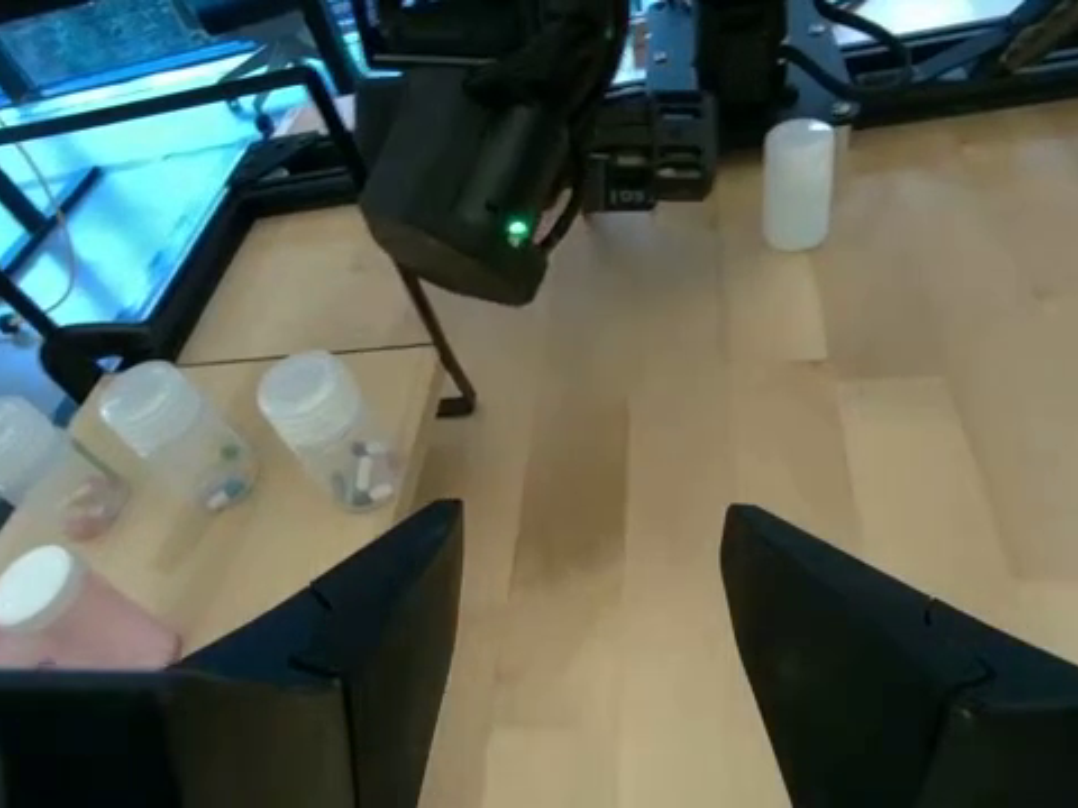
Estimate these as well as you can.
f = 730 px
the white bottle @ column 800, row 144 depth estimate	35 cm.
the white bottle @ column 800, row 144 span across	3 cm.
